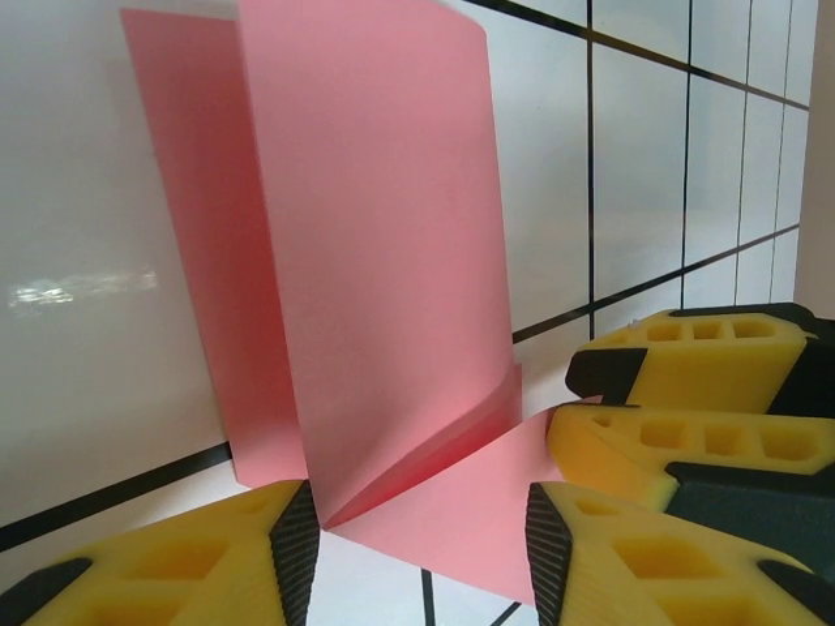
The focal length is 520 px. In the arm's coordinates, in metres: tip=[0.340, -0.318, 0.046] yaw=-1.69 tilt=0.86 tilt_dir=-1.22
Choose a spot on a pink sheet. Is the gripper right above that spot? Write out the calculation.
Pink sheet: pixel (369, 90)
Spot straight below the gripper: (337, 465)
Offset right in the image ≈ 0.014 m
Offset up in the image ≈ 0.082 m
Image right, in the arm's axes = (cos(yaw), sin(yaw)) = (cos(-1.69), sin(-1.69)) = (-0.119, -0.993)
Image up, in the arm's axes = (-sin(yaw), cos(yaw)) = (0.993, -0.119)
Move = offset right · image right + offset up · image up = 0.014 · (-0.119, -0.993) + 0.082 · (0.993, -0.119) = (0.080, -0.024) m
Goal = tip + move = (0.340, -0.318) + (0.080, -0.024) = (0.420, -0.342) m
Distance to move = √(0.080² + (-0.024)²) = 0.084 m
Lined up (within 0.02 m)? 0.084 ≥ 0.02, so no
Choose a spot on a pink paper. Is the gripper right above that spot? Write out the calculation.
Pink paper: pixel (187, 58)
Spot straight below the gripper: (337, 465)
Offset right in the image ≈ -0.026 m
Offset up in the image ≈ 0.081 m
Image right, in the arm's axes = (cos(yaw), sin(yaw)) = (cos(-1.69), sin(-1.69)) = (-0.119, -0.993)
Image up, in the arm's axes = (-sin(yaw), cos(yaw)) = (0.993, -0.119)
Move = offset right · image right + offset up · image up = -0.026 · (-0.119, -0.993) + 0.081 · (0.993, -0.119) = (0.084, 0.016) m
Goal = tip + move = (0.340, -0.318) + (0.084, 0.016) = (0.424, -0.302) m
Distance to move = √(0.084² + 0.016²) = 0.086 m
Lined up (within 0.02 m)? 0.086 ≥ 0.02, so no
